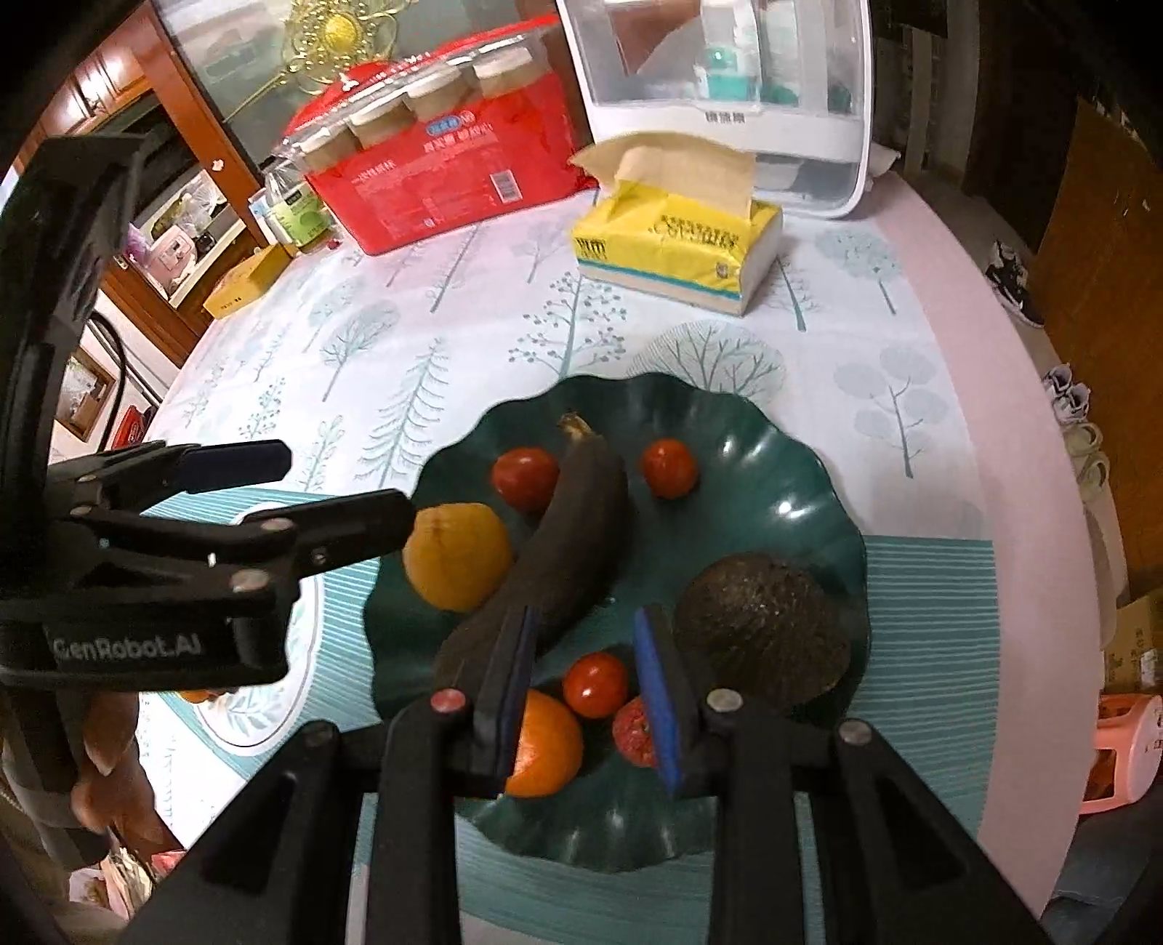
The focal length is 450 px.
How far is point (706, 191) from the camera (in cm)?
23.7
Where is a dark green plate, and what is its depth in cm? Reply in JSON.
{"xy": [815, 470], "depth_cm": 18.6}
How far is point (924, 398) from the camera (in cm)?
21.4
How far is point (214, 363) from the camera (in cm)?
47.5
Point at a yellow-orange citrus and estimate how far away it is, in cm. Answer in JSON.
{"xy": [457, 556], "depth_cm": 18.1}
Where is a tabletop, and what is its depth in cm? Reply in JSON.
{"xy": [435, 327], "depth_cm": 33.9}
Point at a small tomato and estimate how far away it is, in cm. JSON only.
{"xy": [597, 684], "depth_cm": 16.6}
